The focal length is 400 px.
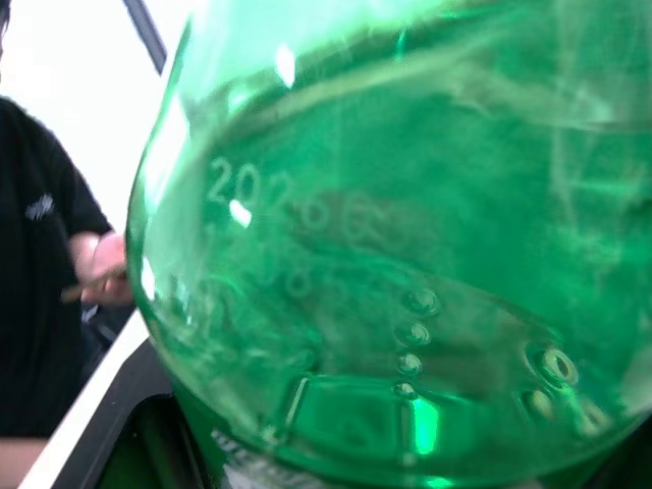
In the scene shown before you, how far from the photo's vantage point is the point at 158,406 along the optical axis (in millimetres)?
66

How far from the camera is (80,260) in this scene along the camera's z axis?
0.777m

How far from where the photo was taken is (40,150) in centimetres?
76.5

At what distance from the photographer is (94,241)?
81.0 centimetres

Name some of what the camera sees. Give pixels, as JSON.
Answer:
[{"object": "green bottle", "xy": [388, 276]}]

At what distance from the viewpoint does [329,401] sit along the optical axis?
89 mm

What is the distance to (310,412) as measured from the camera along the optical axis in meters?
0.085
